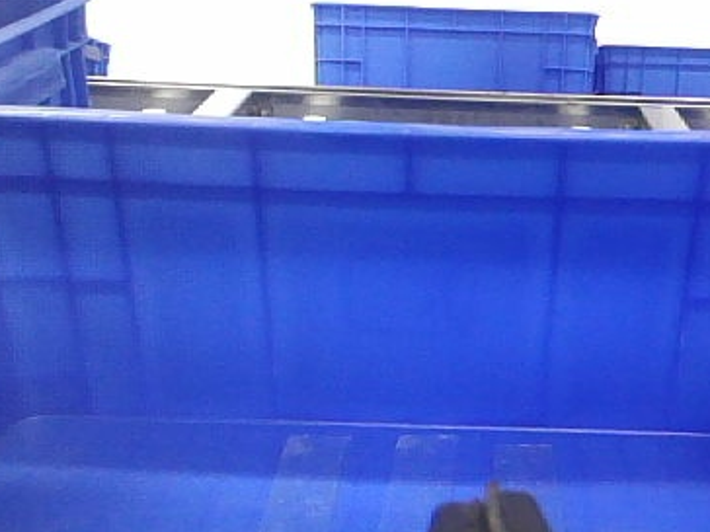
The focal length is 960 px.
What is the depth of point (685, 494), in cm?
46.7
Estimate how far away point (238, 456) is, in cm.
47.5
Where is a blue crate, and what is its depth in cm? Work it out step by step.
Location: (367, 47)
Endpoints: (317, 44), (594, 54)
Apparent span = sqrt((594 - 317)^2 + (54 - 44)^2) = 277 px
Real span ≈ 42.9 cm
Depth = focal length * real span / apparent span = 960 * 42.9 / 277 = 148.7 cm
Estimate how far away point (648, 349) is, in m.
0.477
